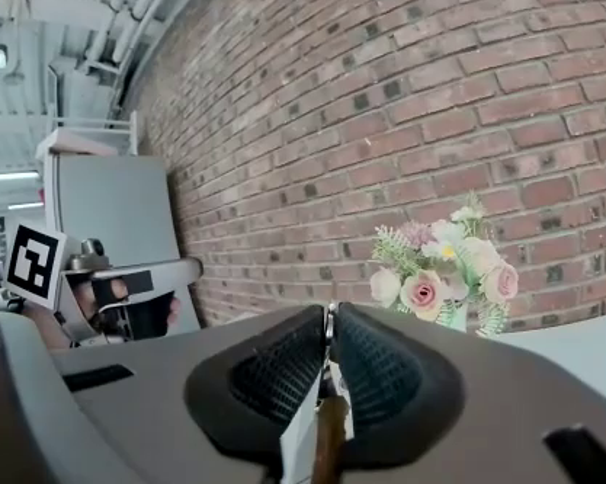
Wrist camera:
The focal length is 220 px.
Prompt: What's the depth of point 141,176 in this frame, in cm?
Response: About 93.4 centimeters.

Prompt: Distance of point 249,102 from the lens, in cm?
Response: About 66.6 centimeters.

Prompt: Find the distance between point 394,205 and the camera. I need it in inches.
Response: About 18.6 inches.

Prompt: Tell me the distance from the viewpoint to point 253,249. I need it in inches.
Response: About 32.0 inches.

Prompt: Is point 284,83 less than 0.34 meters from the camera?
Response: No.

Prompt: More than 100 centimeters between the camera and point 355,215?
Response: No.

